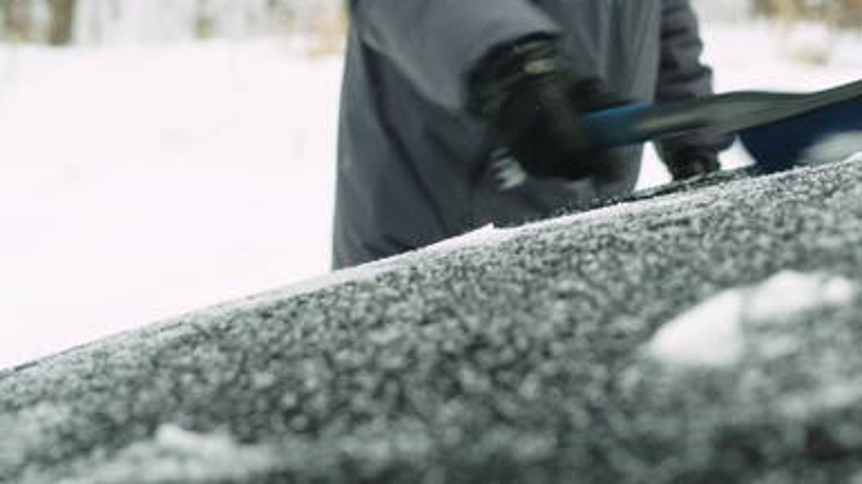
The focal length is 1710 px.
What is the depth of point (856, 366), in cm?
127.9
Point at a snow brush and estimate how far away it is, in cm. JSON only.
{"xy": [769, 119], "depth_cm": 182.9}
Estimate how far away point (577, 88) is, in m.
1.841
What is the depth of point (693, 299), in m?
1.374
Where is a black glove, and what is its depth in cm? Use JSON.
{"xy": [541, 110], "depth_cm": 178.5}
